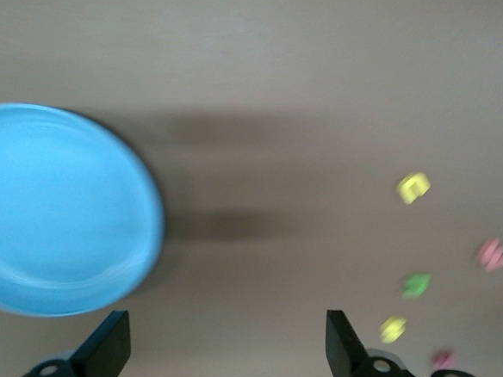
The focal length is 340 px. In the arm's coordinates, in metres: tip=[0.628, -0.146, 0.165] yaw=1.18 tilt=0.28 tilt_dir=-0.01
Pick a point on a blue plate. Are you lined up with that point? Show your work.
Blue plate: at (49, 209)
Spot straight below the gripper: (219, 195)
Error right in the picture ≈ -0.158 m
Error up in the picture ≈ -0.002 m
Picture right, in the arm's axes = (cos(yaw), sin(yaw)) = (cos(1.18), sin(1.18)) = (0.381, 0.925)
Picture up, in the arm's axes = (-sin(yaw), cos(yaw)) = (-0.925, 0.381)
Move = error right × picture right + error up × picture up = -0.158 × (0.381, 0.925) + (-0.002) × (-0.925, 0.381) = (-0.058, -0.147) m
New position = tip + move = (0.628, -0.146) + (-0.058, -0.147) = (0.570, -0.293) m
Distance to move = √((-0.058)² + (-0.147)²) = 0.158 m
Lined up (within 0.02 m)? 0.158 ≥ 0.02, so no
